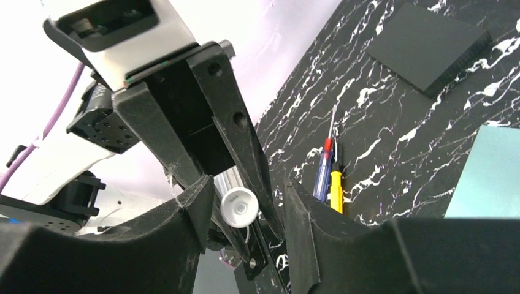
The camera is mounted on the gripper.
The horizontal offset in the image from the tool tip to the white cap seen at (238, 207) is 4 mm left.
